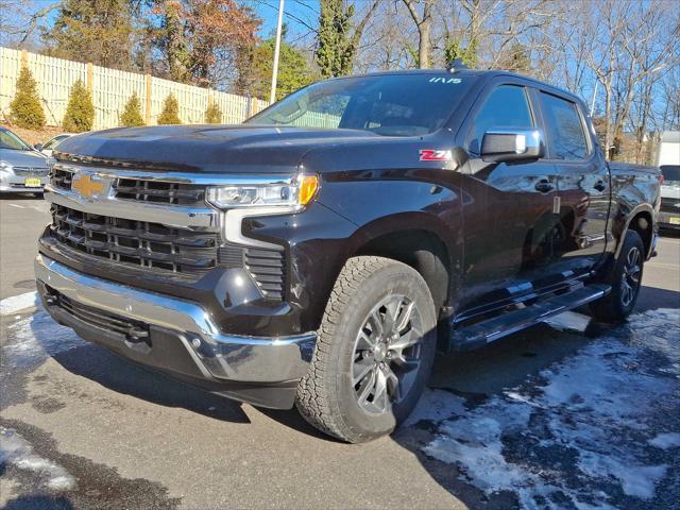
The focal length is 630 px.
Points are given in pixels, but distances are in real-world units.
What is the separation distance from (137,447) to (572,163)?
3550 mm

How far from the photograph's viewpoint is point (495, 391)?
394 cm

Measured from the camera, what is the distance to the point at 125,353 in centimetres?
283

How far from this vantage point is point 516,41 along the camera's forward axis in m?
29.8

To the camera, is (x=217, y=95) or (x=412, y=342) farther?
(x=217, y=95)

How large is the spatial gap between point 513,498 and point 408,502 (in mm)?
459

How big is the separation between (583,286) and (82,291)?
3937 millimetres

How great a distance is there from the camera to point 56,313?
3.25 meters

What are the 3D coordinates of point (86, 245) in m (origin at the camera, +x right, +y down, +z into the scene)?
(-1.23, -0.04, 3.07)

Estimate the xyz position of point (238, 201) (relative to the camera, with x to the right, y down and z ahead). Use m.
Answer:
(-0.42, -0.22, 2.59)

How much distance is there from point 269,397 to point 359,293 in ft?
1.97

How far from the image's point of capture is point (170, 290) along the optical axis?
8.68 ft

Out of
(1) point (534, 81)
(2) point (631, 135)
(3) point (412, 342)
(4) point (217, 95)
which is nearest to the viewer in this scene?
(3) point (412, 342)

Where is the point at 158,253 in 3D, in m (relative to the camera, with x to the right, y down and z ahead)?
(-0.78, -0.01, 2.73)

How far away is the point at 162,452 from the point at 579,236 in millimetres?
3346

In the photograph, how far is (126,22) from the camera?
122 feet

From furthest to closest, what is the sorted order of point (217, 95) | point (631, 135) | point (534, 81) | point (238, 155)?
1. point (631, 135)
2. point (217, 95)
3. point (534, 81)
4. point (238, 155)

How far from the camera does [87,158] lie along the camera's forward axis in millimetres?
3086

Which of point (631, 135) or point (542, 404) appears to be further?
point (631, 135)

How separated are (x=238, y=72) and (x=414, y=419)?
132ft

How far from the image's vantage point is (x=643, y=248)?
6.13 m

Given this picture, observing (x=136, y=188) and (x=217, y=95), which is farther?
(x=217, y=95)

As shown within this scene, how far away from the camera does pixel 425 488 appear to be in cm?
276
